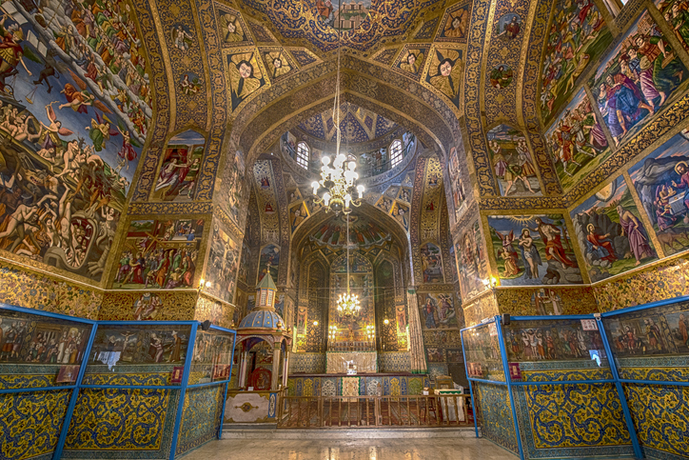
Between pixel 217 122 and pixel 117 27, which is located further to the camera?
pixel 217 122

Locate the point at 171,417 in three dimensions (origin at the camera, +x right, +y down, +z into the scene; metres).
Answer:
(-3.17, 3.45, 5.54)

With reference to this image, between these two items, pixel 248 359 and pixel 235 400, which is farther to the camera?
pixel 248 359

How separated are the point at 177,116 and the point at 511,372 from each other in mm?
10150

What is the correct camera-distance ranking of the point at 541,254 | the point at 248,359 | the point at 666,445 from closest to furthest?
the point at 666,445 → the point at 541,254 → the point at 248,359

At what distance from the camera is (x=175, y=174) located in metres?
7.68

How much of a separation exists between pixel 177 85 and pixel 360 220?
12.3 metres

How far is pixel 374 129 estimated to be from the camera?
16.8m

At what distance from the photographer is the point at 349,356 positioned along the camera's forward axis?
1767 cm

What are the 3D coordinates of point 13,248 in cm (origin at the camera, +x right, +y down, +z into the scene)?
(-494, 27, 450)

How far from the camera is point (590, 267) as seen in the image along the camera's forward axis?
242 inches

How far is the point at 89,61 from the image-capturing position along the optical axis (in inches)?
238

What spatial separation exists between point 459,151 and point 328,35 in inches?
196

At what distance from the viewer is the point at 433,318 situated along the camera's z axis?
14.0 meters

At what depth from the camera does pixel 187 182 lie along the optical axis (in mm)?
7625

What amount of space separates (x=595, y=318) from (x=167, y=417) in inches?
327

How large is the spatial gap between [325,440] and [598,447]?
506cm

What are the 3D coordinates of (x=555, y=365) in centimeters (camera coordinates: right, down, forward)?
(396, 254, 565)

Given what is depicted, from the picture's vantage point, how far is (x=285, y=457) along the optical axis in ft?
17.9

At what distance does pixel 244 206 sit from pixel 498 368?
762 cm

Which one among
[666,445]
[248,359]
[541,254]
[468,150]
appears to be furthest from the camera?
[248,359]

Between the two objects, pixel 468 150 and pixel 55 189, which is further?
pixel 468 150

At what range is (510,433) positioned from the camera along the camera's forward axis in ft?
18.4
